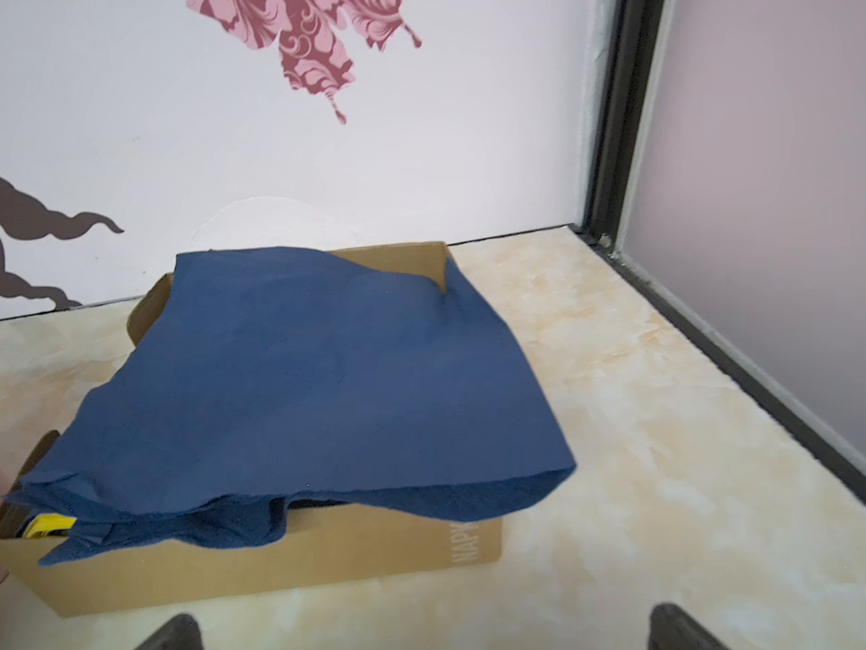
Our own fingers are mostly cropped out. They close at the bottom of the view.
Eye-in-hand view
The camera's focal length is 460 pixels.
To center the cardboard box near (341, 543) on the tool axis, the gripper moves 3.7 cm to the left and 5.5 cm down.
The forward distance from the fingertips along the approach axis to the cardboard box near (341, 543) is 7.9 cm.
